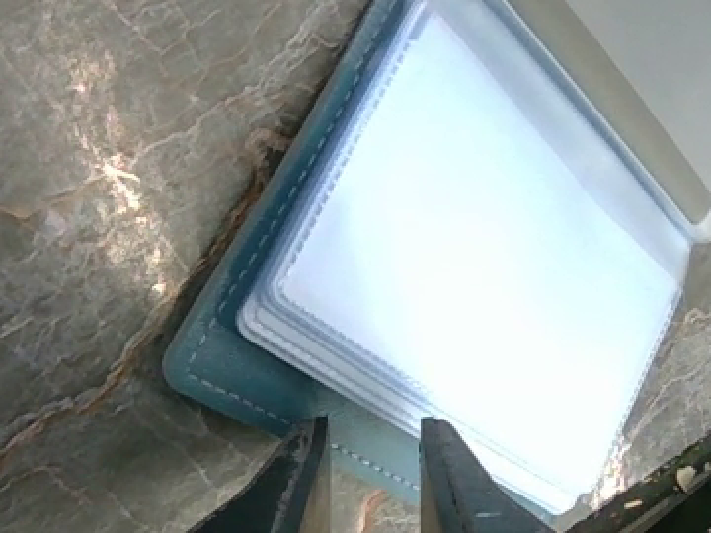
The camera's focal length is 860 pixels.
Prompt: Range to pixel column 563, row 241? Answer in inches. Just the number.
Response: 6.5

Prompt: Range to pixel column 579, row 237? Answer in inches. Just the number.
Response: 6.6

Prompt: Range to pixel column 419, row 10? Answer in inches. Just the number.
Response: 5.5

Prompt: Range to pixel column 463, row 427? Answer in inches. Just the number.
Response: 6.2

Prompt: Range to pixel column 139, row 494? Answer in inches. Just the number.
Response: 5.4

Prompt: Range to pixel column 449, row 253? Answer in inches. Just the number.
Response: 5.9

